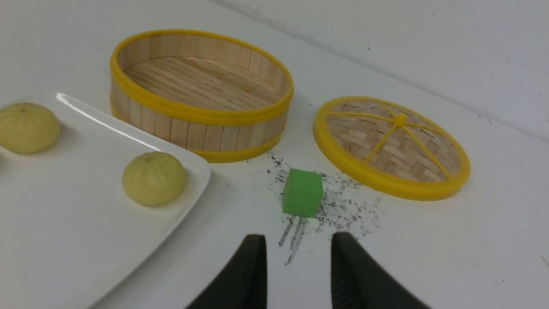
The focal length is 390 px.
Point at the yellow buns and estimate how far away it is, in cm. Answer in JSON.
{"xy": [26, 127], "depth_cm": 36.7}
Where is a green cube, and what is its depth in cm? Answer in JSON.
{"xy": [303, 192], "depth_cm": 38.7}
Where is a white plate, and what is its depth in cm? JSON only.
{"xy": [64, 223], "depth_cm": 33.0}
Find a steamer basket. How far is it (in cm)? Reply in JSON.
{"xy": [201, 92], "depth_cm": 50.7}
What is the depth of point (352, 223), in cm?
41.4
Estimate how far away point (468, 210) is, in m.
0.48
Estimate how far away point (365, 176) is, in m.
0.47
